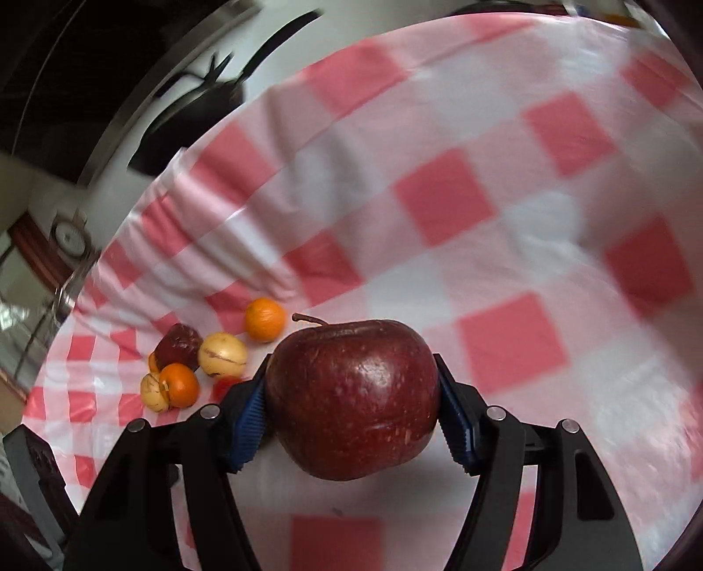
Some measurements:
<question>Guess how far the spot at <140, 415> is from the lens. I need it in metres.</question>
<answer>Approx. 0.258 metres</answer>
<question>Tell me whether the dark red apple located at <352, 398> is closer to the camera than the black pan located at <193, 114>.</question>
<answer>Yes</answer>
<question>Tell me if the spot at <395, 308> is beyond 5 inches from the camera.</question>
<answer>Yes</answer>
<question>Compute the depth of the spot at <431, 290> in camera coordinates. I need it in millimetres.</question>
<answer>Approx. 181 millimetres</answer>
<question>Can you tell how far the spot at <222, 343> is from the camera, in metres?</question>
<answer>Approx. 0.202 metres</answer>
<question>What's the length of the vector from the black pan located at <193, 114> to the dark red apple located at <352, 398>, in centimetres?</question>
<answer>Approx. 49.8 centimetres</answer>
